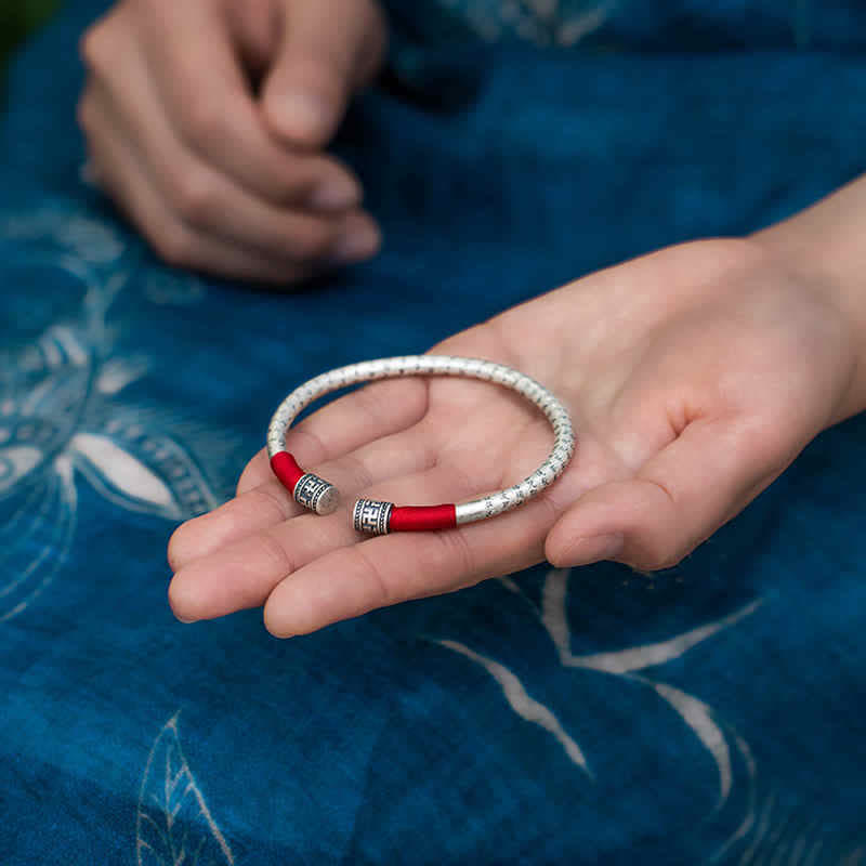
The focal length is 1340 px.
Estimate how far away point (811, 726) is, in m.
0.27
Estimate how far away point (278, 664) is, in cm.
27.0
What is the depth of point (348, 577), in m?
0.24
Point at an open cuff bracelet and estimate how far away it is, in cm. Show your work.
Position in the image: (417, 515)
Edges: (267, 453), (573, 437)
Span in the image = √((573 − 267)² + (453 − 437)²) = 306 px
Physical span ≈ 6.2 cm
Distance from the camera = focal length × physical span ÷ span in the image = 1340 × 6.2 ÷ 306 = 27.2 cm
